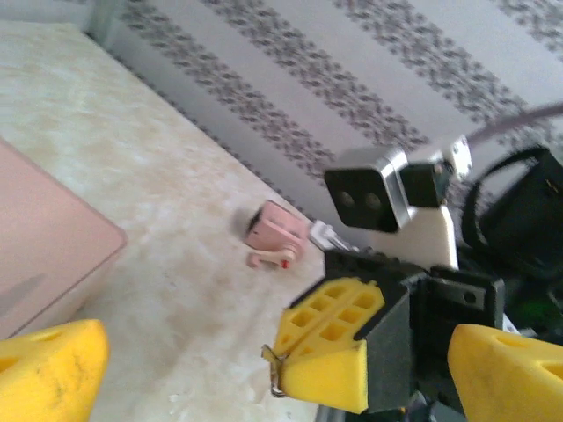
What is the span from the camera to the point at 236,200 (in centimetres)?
57.6

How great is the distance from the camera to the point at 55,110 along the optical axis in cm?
47.4

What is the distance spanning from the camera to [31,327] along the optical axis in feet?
0.689

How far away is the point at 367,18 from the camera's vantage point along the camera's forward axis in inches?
22.14

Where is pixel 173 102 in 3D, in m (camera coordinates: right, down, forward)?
(-0.219, -0.240, 0.742)

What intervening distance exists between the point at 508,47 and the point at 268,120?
1.343ft

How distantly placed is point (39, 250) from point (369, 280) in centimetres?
22.4

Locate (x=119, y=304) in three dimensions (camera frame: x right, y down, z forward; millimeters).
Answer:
(-154, 89, 339)

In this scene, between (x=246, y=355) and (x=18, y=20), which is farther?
(x=18, y=20)

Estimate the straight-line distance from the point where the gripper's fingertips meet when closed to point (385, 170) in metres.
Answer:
0.103

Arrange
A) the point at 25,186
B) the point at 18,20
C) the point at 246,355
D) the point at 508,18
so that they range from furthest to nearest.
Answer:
the point at 18,20 → the point at 508,18 → the point at 246,355 → the point at 25,186

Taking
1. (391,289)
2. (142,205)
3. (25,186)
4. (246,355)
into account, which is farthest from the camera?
(142,205)

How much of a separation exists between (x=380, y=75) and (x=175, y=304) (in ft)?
1.619

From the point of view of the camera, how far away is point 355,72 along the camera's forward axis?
1.978 feet

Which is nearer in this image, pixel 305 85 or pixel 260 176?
pixel 305 85

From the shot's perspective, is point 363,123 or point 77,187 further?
point 363,123

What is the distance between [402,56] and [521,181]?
17.26 inches

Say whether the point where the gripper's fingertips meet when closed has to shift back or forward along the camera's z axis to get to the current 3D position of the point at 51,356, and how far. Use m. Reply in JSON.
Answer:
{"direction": "back", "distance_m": 0.021}

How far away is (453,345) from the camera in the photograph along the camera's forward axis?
0.304 feet

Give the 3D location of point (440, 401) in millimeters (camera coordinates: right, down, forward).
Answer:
(83, 95, 173)

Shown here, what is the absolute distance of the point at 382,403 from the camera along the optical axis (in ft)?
0.507

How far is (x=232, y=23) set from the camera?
0.638 meters

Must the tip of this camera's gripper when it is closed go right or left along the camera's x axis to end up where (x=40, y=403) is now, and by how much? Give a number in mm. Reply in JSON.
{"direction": "left", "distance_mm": 49}

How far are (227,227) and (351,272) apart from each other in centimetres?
33.9

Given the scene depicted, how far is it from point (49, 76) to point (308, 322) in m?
0.559

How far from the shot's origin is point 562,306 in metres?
0.233

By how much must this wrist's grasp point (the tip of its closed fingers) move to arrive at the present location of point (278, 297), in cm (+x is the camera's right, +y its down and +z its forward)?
(0.3, 8.0, 38.0)
